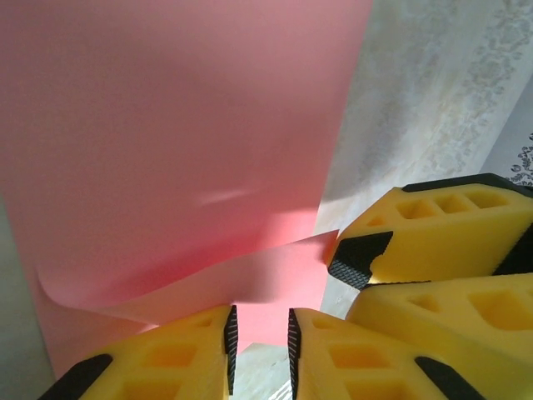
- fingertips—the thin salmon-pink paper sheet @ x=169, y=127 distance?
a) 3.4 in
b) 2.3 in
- b
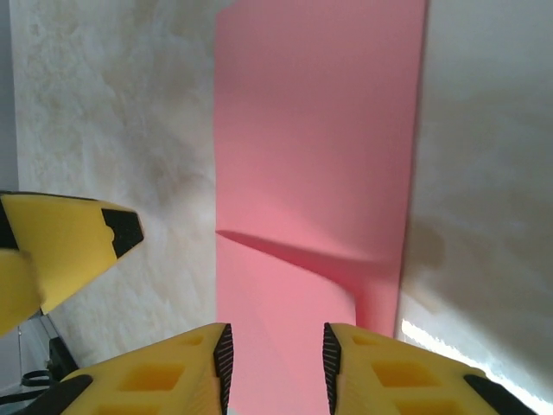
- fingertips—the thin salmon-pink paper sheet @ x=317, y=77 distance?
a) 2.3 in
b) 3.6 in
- b
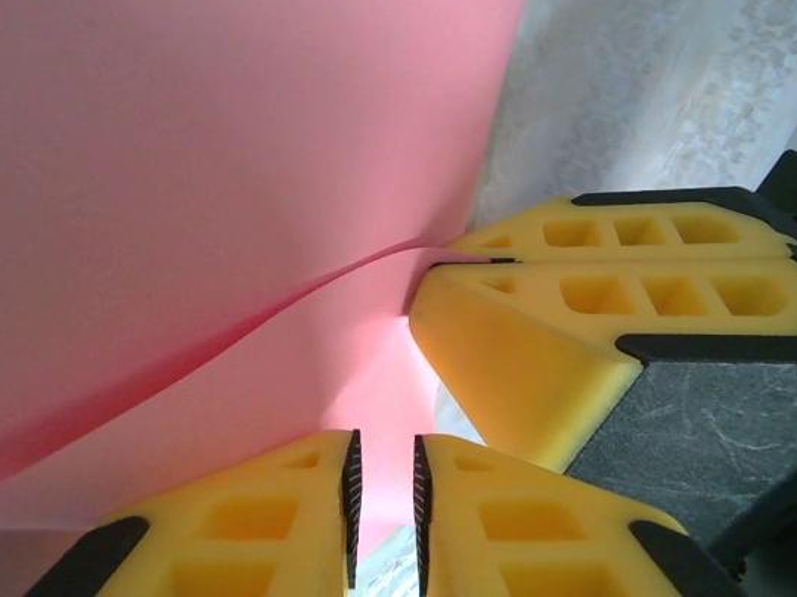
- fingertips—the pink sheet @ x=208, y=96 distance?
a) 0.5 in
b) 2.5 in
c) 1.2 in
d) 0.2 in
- b
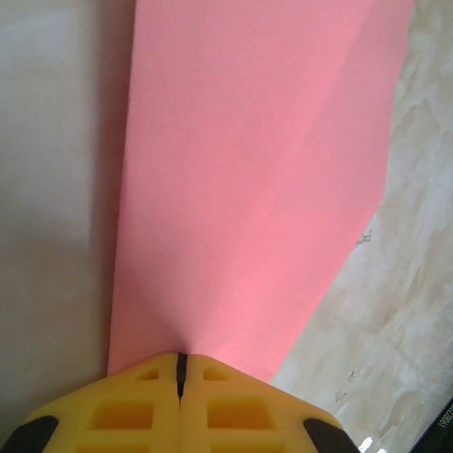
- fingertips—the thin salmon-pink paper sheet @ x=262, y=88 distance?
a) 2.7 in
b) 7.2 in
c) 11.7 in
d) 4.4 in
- a
